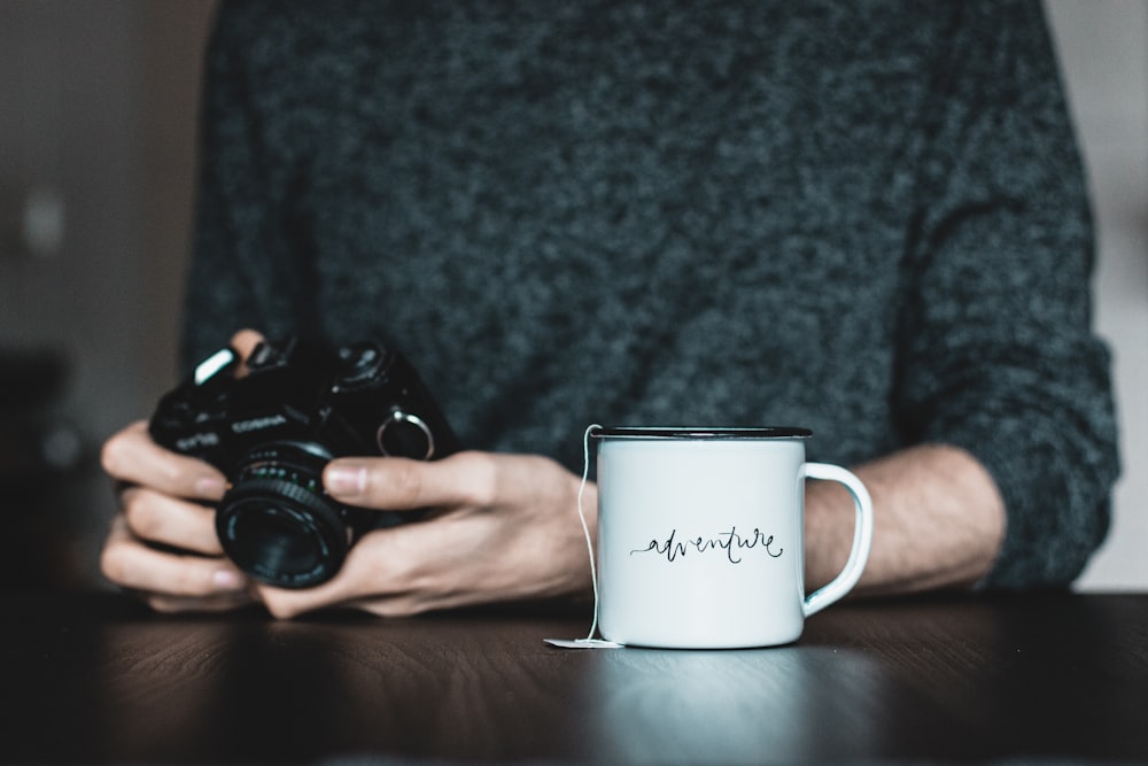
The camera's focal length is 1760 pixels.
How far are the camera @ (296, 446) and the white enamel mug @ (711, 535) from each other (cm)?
20.8
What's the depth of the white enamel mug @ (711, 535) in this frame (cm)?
71.5
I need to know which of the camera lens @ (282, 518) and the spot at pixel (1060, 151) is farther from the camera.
spot at pixel (1060, 151)
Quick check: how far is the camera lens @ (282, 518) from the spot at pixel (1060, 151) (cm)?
58.0
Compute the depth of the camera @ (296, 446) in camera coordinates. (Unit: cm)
80.8
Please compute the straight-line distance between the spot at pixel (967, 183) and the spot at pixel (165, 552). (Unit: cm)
55.3
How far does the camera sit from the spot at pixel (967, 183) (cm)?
111.5
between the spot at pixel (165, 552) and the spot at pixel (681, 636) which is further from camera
spot at pixel (165, 552)
